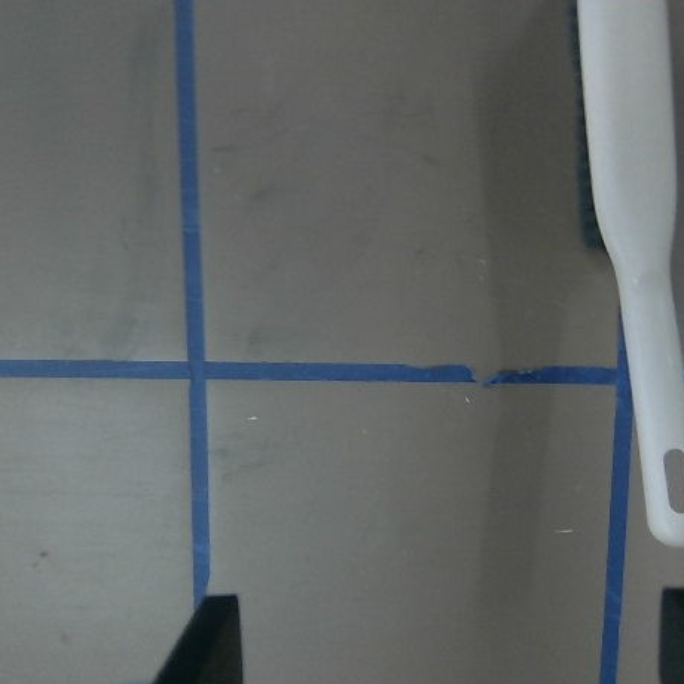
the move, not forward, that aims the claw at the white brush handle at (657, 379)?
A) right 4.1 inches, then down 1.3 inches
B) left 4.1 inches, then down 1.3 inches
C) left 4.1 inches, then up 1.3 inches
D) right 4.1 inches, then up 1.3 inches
D
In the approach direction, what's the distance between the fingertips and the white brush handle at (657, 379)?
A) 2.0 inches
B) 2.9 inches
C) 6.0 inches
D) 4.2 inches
C
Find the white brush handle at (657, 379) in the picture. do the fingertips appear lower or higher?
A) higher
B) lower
B
